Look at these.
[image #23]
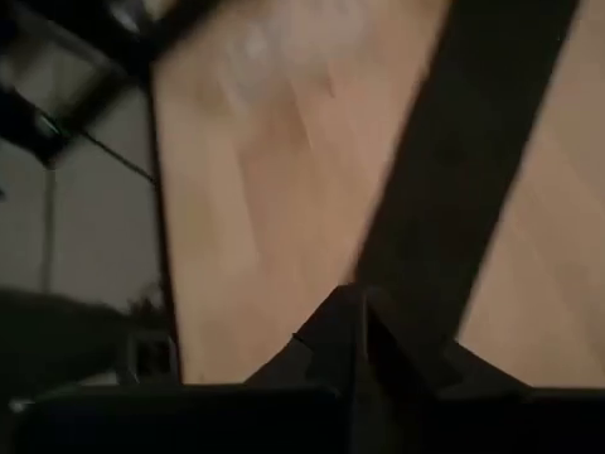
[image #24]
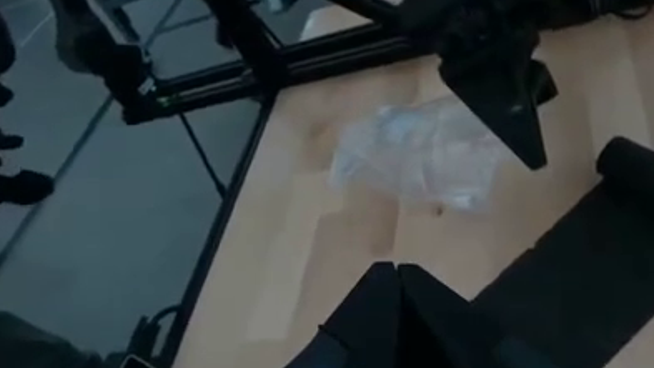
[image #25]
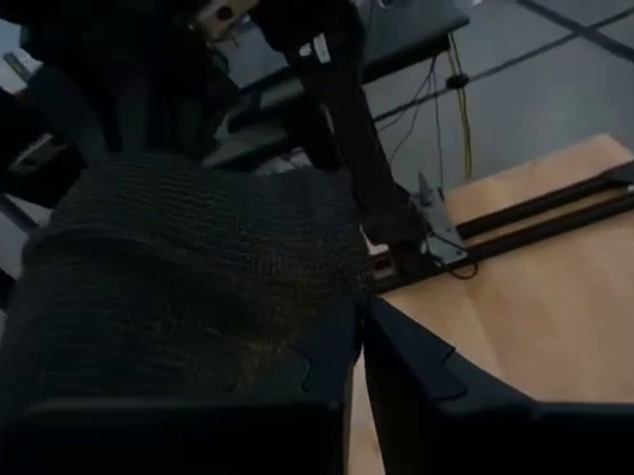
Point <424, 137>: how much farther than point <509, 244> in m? 1.726 m
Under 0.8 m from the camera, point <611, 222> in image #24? yes
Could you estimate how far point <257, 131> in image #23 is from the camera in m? 0.442 m
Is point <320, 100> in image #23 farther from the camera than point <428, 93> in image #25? no
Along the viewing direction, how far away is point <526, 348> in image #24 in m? 0.066 m
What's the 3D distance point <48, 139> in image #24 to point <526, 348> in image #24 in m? 3.248 m
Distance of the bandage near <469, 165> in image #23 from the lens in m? 0.293 m
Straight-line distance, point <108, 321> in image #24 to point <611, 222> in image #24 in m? 1.707 m
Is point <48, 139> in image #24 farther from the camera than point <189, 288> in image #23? yes
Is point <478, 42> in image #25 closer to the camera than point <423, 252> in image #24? no
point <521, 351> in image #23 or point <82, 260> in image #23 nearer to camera point <521, 351> in image #23
